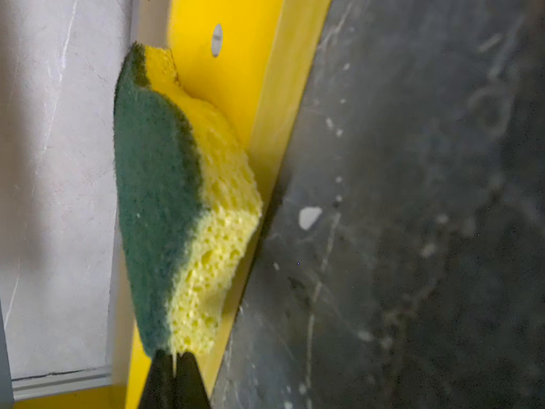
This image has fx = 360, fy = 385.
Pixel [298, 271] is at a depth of 4.0 in.
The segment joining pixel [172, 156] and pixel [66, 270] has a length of 22.5 in.
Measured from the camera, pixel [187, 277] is 3.8 in away.
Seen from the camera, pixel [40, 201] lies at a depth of 17.9 in.
